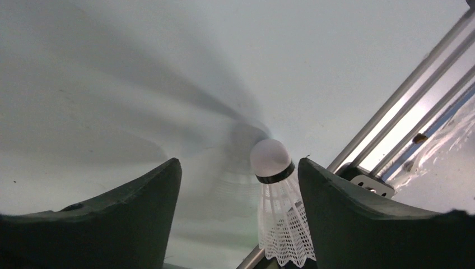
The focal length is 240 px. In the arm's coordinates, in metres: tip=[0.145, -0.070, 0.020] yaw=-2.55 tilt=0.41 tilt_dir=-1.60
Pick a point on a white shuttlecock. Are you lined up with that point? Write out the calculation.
White shuttlecock: pixel (274, 159)
Spot straight below the gripper: (232, 148)
Error right in the picture ≈ 0.023 m
Error up in the picture ≈ 0.000 m
Picture right, in the arm's axes = (cos(yaw), sin(yaw)) = (cos(-2.55), sin(-2.55)) = (-0.830, -0.558)
Picture up, in the arm's axes = (-sin(yaw), cos(yaw)) = (0.558, -0.830)
Move = error right × picture right + error up × picture up = 0.023 × (-0.830, -0.558) + 0.000 × (0.558, -0.830) = (-0.019, -0.013) m
New position = tip + move = (0.145, -0.070) + (-0.019, -0.013) = (0.126, -0.083) m
Length of the move = √((-0.019)² + (-0.013)²) = 0.023 m
Lined up (within 0.02 m)? 0.023 ≥ 0.02, so no
